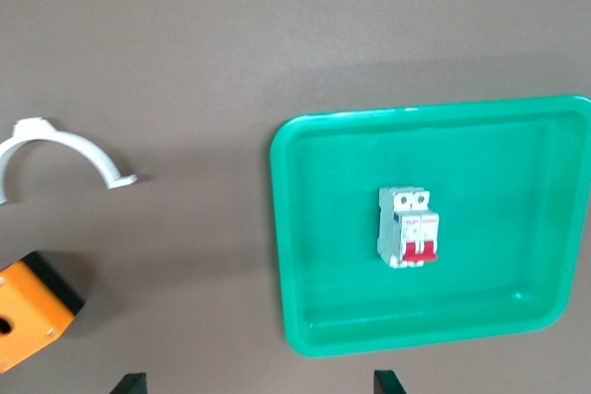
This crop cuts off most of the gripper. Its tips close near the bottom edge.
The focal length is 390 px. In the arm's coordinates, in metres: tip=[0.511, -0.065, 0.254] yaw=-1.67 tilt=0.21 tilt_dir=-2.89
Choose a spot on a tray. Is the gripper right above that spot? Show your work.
Tray: pixel (323, 286)
Going straight down, the gripper lands at: (255, 221)
Gap right in the picture: about 0.074 m
Gap up in the picture: about -0.079 m
Picture right, in the arm's axes = (cos(yaw), sin(yaw)) = (cos(-1.67), sin(-1.67)) = (-0.099, -0.995)
Picture up, in the arm's axes = (-sin(yaw), cos(yaw)) = (0.995, -0.099)
Move = gap right * picture right + gap up * picture up = 0.074 * (-0.099, -0.995) + (-0.079) * (0.995, -0.099) = (-0.086, -0.066) m
Goal = tip + move = (0.511, -0.065) + (-0.086, -0.066) = (0.425, -0.131) m
Distance to move = sqrt((-0.086)^2 + (-0.066)^2) = 0.108 m
Lined up (within 0.02 m)? 0.108 >= 0.02, so no
